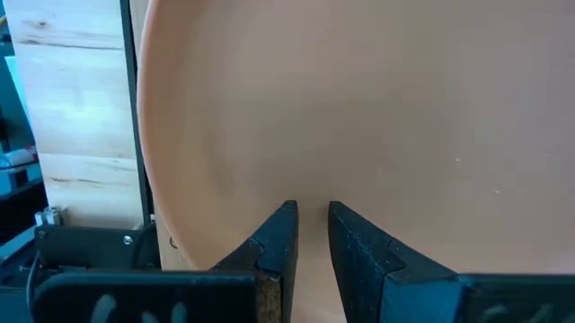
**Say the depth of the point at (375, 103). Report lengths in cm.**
10.5 cm

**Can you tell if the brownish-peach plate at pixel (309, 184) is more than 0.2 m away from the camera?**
no

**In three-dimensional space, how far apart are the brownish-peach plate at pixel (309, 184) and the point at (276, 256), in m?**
0.050 m

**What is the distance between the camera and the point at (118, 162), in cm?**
30.2 cm

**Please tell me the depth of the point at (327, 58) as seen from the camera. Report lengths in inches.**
4.0 in

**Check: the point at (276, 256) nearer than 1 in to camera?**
no

